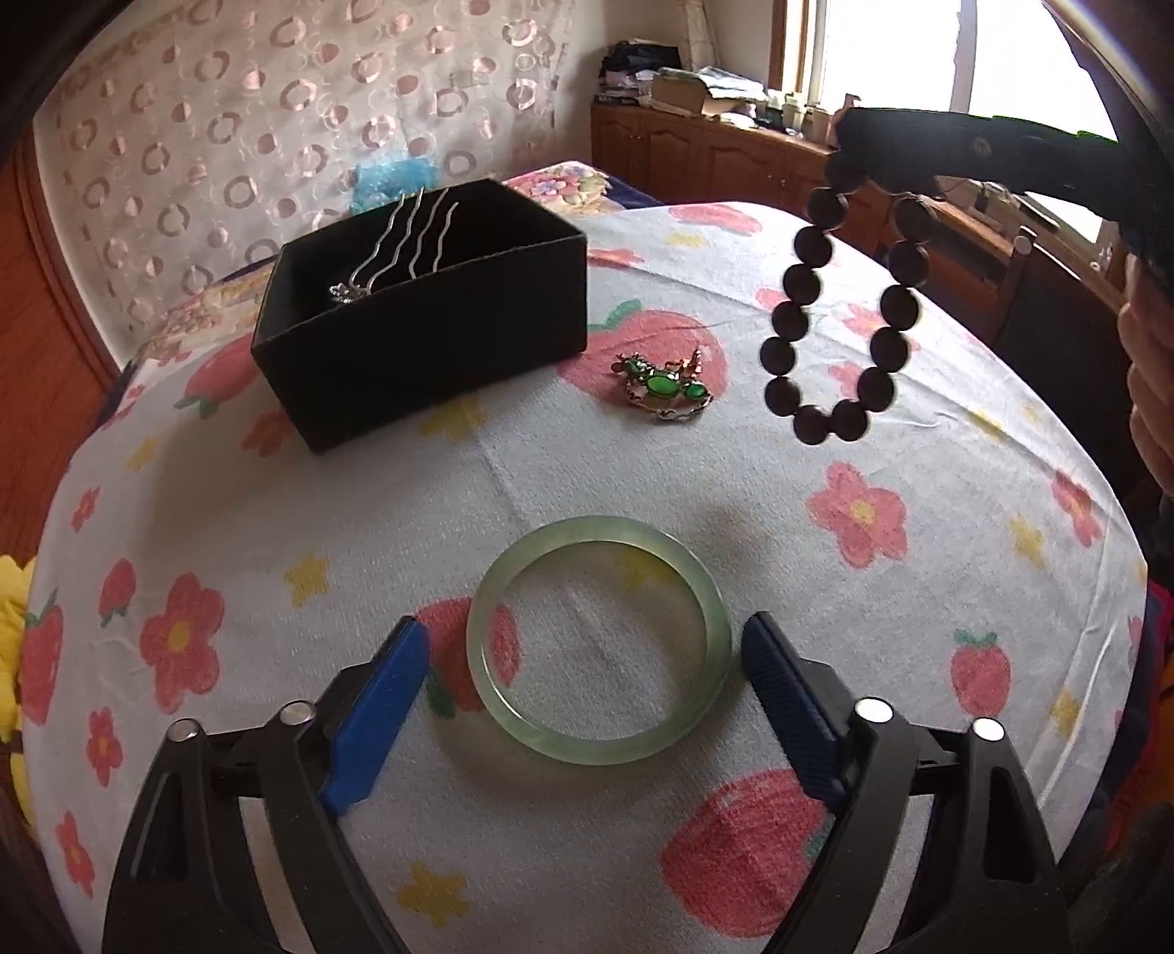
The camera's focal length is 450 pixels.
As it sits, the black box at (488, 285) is 57 millimetres tall.
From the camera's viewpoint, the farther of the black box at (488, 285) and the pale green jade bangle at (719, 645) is the black box.
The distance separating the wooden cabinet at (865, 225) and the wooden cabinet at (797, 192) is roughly 255 millimetres.
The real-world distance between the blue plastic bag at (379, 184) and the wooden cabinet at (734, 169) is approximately 1392 millimetres.
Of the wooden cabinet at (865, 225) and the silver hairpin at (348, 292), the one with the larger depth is the wooden cabinet.
